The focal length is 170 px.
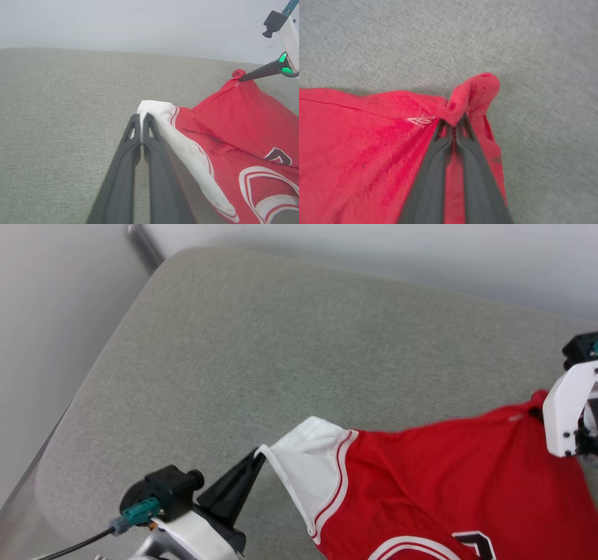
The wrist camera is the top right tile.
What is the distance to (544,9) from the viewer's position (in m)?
0.139

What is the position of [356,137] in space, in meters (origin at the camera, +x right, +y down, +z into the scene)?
(-0.078, 0.022, 0.143)

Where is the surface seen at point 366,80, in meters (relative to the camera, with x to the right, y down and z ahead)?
(-0.073, -0.028, 0.147)

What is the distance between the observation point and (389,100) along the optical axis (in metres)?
0.138

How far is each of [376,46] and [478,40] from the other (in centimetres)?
8.9

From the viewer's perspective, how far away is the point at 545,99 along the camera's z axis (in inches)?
5.41

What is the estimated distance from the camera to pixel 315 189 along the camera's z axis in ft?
0.479

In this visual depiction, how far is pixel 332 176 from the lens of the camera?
0.145 metres

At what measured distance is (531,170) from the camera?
13.9cm

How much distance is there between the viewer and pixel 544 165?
0.138 metres

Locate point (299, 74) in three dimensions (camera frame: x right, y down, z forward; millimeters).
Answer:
(-139, -34, 152)

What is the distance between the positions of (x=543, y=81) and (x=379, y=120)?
0.141 meters

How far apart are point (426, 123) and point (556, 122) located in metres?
0.107

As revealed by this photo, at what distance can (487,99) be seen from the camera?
0.131 m

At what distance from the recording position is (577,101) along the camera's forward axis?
136 millimetres

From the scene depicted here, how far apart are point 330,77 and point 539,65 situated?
184 mm

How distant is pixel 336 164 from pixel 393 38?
12.0cm
